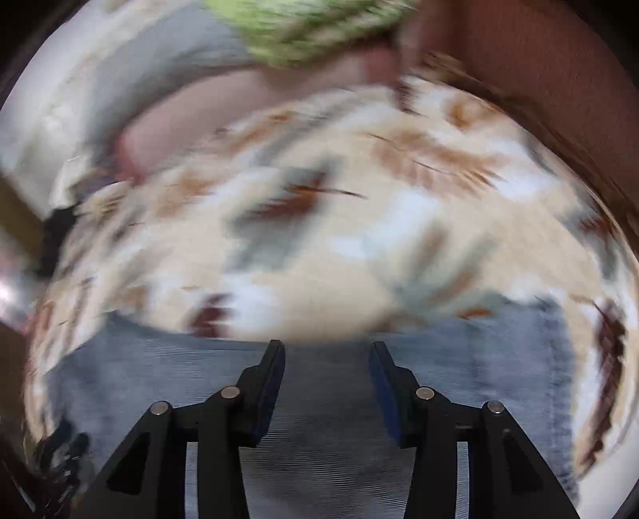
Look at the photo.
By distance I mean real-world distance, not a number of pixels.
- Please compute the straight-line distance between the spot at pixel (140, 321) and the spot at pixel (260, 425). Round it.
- 25 centimetres
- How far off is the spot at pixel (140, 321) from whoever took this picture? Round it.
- 22 centimetres
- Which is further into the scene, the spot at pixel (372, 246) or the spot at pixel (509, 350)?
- The spot at pixel (372, 246)
